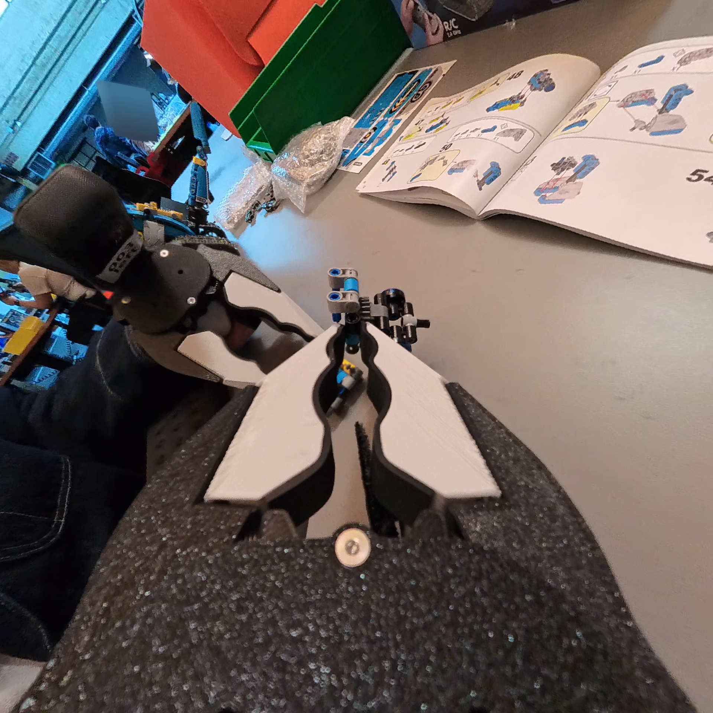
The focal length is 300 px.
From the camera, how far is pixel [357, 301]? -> It's 14.1 cm away.
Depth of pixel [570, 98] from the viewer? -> The camera is 21.0 cm from pixel [570, 98].
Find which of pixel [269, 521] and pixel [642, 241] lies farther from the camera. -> I think pixel [642, 241].
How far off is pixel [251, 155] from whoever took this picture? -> Close to 57.7 cm.
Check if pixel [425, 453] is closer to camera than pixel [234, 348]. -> yes
